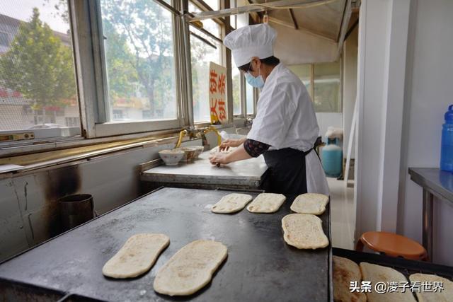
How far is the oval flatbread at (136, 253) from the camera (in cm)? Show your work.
Opposite edges: (158, 233), (115, 279)
Physical size ≈ 19.0 cm
Size in pixels = sqrt((158 - 115)^2 + (279 - 233)^2) = 63 px
Focal length ≈ 270 px
Distance from the camera = focal length * physical size / size in pixels = 270 * 19.0 / 63 = 81.4 cm
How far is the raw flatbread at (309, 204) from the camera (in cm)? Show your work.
Opposite edges: (293, 201), (326, 205)
Physical size ≈ 15.8 cm
Size in pixels = sqrt((326 - 293)^2 + (205 - 201)^2) = 33 px
Distance from the camera = focal length * physical size / size in pixels = 270 * 15.8 / 33 = 129.3 cm
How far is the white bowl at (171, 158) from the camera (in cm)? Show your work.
Opposite edges: (158, 155), (184, 155)
Physical size ≈ 19.3 cm
Size in pixels = 184 - 158 = 26 px
Distance from the camera = focal length * physical size / size in pixels = 270 * 19.3 / 26 = 200.4 cm
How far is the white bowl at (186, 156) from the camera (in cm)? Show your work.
Opposite edges: (174, 150), (196, 150)
Physical size ≈ 18.5 cm
Size in pixels = 196 - 174 = 22 px
Distance from the camera = focal length * physical size / size in pixels = 270 * 18.5 / 22 = 227.0 cm
